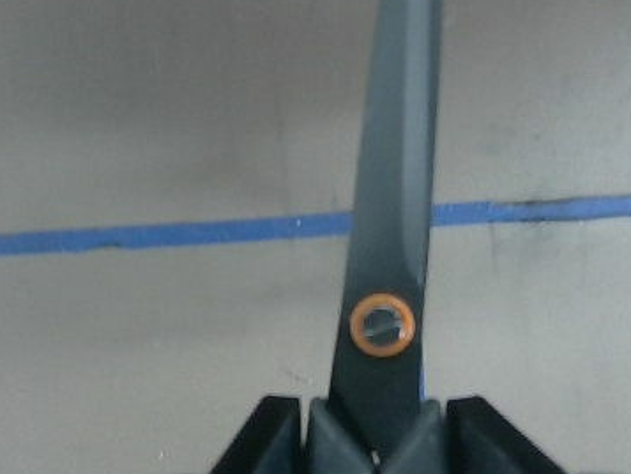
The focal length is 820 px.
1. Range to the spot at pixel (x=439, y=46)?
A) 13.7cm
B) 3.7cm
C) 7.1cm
A) 13.7cm
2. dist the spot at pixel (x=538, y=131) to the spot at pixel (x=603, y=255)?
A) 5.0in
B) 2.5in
B) 2.5in
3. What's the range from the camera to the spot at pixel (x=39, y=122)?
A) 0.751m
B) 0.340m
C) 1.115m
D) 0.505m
B) 0.340m
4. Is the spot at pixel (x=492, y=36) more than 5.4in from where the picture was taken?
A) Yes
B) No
A) Yes
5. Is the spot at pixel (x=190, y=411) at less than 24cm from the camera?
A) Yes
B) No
B) No
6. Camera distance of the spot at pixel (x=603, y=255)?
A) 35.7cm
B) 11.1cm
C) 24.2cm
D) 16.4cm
A) 35.7cm
